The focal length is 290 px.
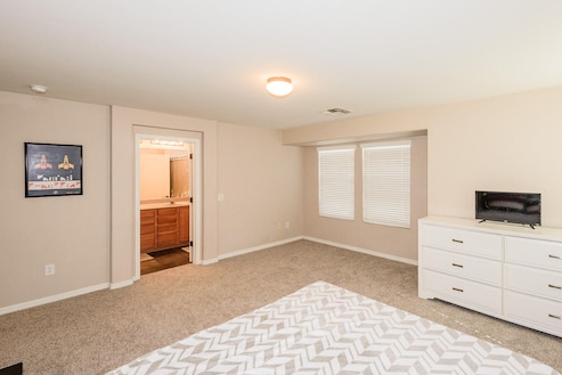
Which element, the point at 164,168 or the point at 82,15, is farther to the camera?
the point at 164,168

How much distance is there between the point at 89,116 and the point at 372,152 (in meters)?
4.34

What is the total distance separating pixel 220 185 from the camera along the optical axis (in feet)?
17.5

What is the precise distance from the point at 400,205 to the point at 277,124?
2.63 m

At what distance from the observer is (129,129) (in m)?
4.26

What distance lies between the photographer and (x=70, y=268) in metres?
4.00

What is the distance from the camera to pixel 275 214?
617 centimetres

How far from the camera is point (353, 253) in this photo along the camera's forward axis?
5444 mm

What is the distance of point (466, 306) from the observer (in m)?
3.11

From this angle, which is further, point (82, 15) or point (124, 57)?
point (124, 57)

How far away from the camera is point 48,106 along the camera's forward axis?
12.3ft

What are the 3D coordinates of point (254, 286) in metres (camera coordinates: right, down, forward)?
(-0.32, 1.32, 4.05)

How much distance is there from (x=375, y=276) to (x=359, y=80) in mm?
2836

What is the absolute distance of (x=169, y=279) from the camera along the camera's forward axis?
445 cm

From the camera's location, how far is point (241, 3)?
5.11 feet

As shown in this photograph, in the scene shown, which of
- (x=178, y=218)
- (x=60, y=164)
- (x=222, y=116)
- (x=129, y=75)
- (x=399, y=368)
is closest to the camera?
(x=399, y=368)

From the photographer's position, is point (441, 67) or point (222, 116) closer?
point (441, 67)

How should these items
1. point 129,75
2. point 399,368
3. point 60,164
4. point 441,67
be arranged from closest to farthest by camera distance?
point 399,368 < point 441,67 < point 129,75 < point 60,164

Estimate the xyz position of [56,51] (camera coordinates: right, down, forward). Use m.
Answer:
(-1.65, -1.02, 2.30)

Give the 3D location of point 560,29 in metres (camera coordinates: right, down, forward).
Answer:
(1.77, -1.00, 1.63)

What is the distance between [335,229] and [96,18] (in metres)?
5.12

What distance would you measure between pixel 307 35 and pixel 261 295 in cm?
301

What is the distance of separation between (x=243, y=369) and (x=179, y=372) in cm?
32
